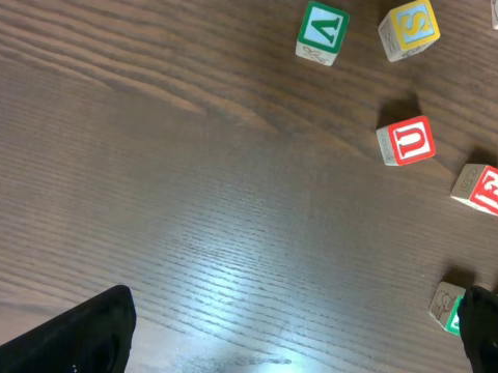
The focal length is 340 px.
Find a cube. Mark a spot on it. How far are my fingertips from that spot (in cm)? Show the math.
Where the fingertips would meet: pixel (291, 306), depth: about 9.5 cm
Cube: pixel (327, 20), depth: about 23.2 cm
Ahead = object depth - fingertip depth = 23.2 - 9.5 = 13.7 cm
Right of the fingertips: about 2.4 cm
Down from the fingertips: about -14.9 cm
Straight-line distance = sqrt(ahead^2 + right^2 + down^2) = sqrt(13.7^2 + 2.4^2 + (-14.9)^2) = 20.4 cm
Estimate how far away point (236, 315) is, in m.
0.28
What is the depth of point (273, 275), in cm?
27.7
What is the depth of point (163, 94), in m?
0.26
